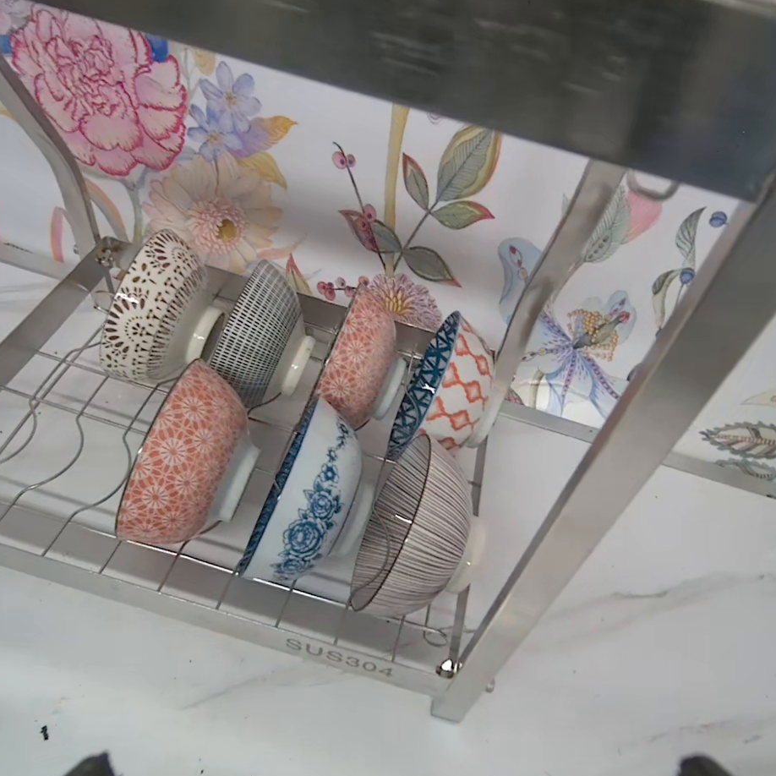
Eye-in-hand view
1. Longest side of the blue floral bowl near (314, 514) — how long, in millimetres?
about 93 millimetres
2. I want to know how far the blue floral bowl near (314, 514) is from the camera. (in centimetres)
about 31.3 centimetres
